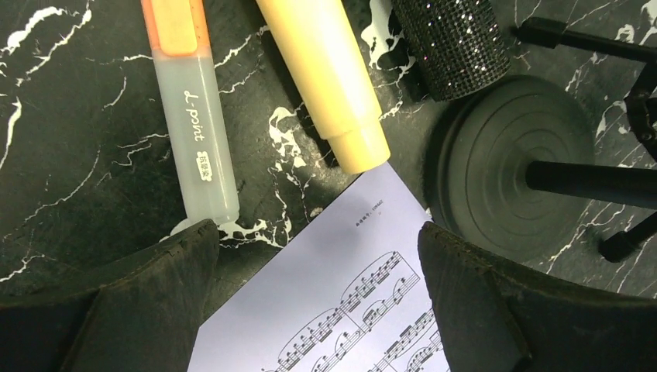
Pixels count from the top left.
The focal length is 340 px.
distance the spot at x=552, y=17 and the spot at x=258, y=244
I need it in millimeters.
~220 millimeters.
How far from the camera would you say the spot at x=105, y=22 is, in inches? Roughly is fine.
~6 inches.
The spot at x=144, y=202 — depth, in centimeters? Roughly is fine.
~15 centimeters.
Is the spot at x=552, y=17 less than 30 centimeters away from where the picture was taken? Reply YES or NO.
YES.
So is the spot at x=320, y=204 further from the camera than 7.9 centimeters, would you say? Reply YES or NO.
YES.
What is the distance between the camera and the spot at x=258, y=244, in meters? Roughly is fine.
~0.17 meters.
